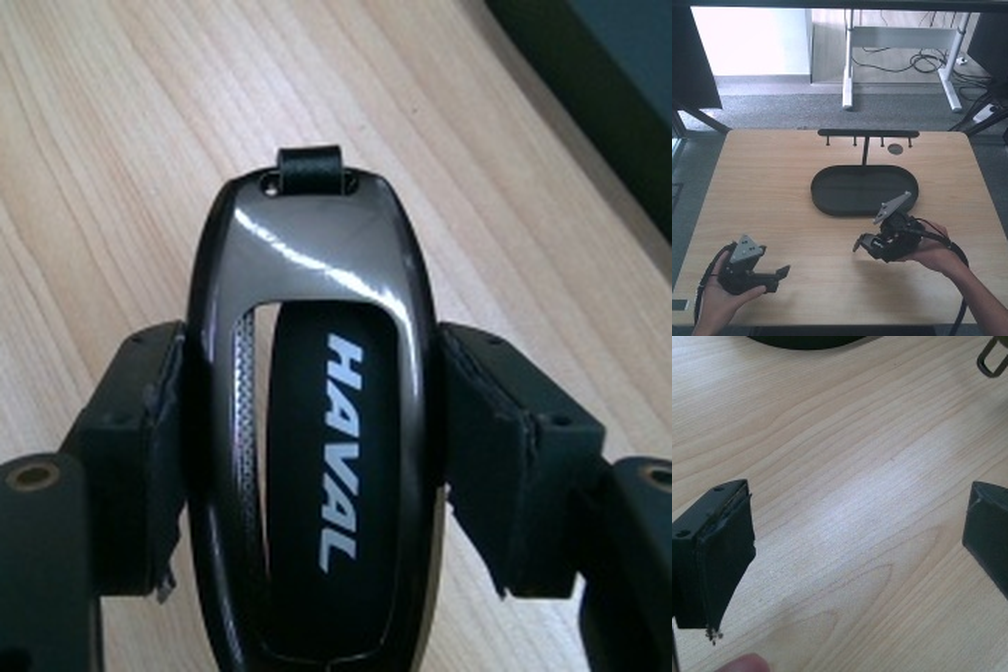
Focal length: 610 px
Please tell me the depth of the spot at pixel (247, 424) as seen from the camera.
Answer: 8.2 centimetres
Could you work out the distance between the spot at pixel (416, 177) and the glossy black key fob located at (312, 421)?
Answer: 13.6 centimetres
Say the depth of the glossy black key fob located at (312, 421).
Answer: 8.3 centimetres
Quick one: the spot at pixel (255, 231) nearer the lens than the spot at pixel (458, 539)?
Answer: Yes
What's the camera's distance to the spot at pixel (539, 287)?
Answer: 19.6 centimetres
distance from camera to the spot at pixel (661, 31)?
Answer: 21.6 centimetres
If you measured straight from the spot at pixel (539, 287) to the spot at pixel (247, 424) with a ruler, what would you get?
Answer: 13.8 centimetres
